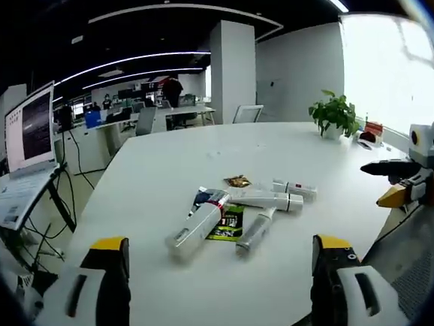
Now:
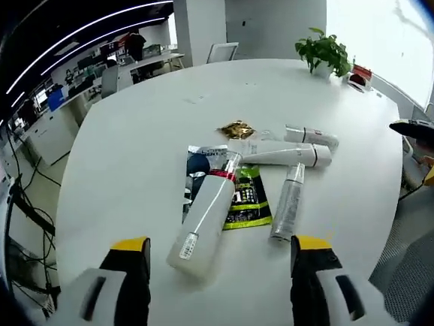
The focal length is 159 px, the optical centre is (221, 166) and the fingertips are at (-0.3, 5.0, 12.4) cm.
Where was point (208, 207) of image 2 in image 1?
[201, 221]
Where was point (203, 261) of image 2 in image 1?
[188, 248]
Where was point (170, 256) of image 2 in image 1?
[168, 237]
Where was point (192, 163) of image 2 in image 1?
[199, 197]
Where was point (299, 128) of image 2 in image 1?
[283, 183]
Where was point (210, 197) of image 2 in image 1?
[204, 215]
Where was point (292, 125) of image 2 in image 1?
[278, 180]
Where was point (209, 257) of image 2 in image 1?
[193, 249]
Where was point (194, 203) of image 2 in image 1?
[192, 216]
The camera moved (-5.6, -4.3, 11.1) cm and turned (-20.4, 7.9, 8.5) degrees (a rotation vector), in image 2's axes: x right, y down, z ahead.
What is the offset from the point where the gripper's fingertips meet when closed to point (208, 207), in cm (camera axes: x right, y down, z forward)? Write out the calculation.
In image 1: (201, 221)
Lens distortion: too large to triangulate
Depth by eye ≈ 17.2 cm
Right of the camera ≈ -1.5 cm
Down from the camera ≈ 4.6 cm
Offset = (right, down, depth) - fingertips = (-1.5, 4.6, 17.2) - (-0.3, 5.0, 12.4) = (-1.2, -0.4, 4.8) cm
If I closed now, would that point be between the fingertips? no
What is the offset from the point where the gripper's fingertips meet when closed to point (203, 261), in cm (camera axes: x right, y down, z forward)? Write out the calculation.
In image 1: (188, 248)
Lens distortion: large, but it mostly cancels out here
With the camera's turn undone = (188, 248) rotated by (20.4, -7.9, -8.5) degrees = (177, 192)
Disparity in y = 192 - 261 = -69 px
Pixels from centre = 192 - 166 = 26 px
Depth = (focal length * move down - pixels from centre * move ahead) / disparity = (159 * (-4.3) - 26 * 11.1) / (-69) = (-683.7 - 288.6) / (-69) = -972.3 / (-69) = 14.1 cm
Right of the camera ≈ -1.8 cm
Down from the camera ≈ 9.8 cm
Offset = (right, down, depth) - fingertips = (-1.8, 9.8, 14.1) - (-0.3, 5.0, 12.4) = (-1.5, 4.8, 1.7) cm
If I closed now, would that point be between the fingertips? no
